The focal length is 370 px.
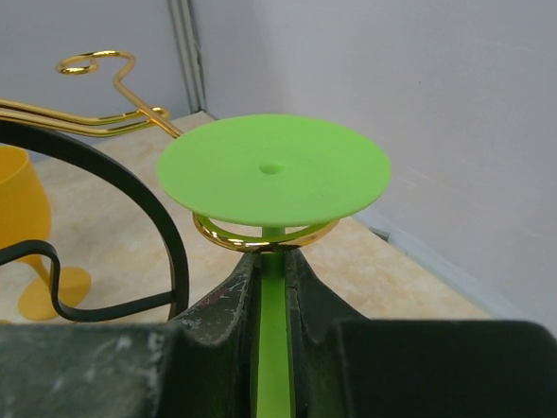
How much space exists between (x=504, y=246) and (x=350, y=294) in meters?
0.160

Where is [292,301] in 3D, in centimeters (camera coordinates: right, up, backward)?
(0.4, -2.3, -9.4)

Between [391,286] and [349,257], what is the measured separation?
0.199ft

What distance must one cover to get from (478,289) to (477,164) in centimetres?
13.8

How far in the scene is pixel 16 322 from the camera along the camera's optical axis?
40.0 centimetres

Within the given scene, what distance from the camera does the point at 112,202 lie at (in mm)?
552

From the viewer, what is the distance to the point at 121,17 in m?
0.688

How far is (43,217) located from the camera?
349 millimetres

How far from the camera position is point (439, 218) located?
41.5 cm

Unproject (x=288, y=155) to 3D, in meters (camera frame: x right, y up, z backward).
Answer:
(0.003, 0.018, -0.123)

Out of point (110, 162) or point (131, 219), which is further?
point (131, 219)

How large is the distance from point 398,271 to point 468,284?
7.5 centimetres

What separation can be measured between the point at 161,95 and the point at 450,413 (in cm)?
85.6

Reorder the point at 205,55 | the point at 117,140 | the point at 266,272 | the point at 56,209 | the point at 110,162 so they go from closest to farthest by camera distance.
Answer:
the point at 266,272 < the point at 110,162 < the point at 56,209 < the point at 117,140 < the point at 205,55

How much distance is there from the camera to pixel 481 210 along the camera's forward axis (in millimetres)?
367

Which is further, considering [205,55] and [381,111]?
[205,55]

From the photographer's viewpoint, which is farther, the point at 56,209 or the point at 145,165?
the point at 145,165

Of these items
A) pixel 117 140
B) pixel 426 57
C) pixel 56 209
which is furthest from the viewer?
pixel 117 140

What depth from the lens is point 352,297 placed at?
0.393 metres

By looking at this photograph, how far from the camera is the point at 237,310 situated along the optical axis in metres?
0.085

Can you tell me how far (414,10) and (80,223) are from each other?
48.7 cm

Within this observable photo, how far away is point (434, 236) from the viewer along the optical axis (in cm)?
43.1

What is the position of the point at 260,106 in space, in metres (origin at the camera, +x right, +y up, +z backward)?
(-0.032, 0.182, -0.656)
